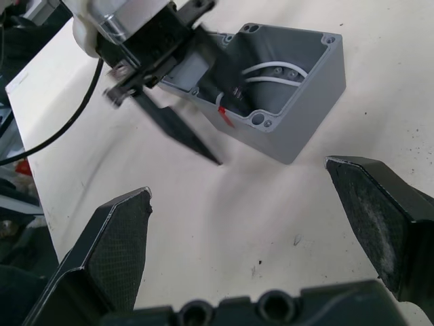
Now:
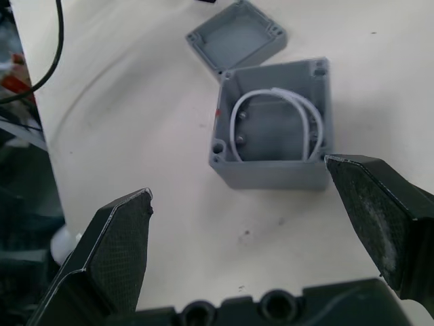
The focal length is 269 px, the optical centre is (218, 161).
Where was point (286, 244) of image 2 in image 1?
[306, 255]
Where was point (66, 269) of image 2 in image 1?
on the gripper
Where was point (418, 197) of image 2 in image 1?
on the gripper
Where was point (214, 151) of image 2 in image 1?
moved
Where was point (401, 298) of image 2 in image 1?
on the gripper
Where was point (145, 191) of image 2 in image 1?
on the gripper
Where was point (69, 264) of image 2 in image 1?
on the gripper
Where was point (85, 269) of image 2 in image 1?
on the gripper
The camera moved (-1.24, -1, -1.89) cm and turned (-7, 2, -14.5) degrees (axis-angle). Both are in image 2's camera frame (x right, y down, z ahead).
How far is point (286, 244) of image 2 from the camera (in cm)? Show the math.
In image 1: (306, 255)
Lens distortion: small
With the camera's turn undone = (306, 255) rotated by (7, -2, 14.5) degrees = (272, 236)
Shift in x = 272 - 286 = -14 px
Pixels from centre = 272 - 218 = 54 px
Depth = (focal length * move right - pixels from centre * move ahead) / shift = (269 * (-1.24) - 54 * (-1.89)) / (-14) = (-333.56 - (-102.06)) / (-14) = -231.5 / (-14) = 16.5 cm
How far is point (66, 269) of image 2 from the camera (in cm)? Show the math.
In image 1: it moves with the camera, so can't triangulate
Estimated depth ~ 6.2 cm
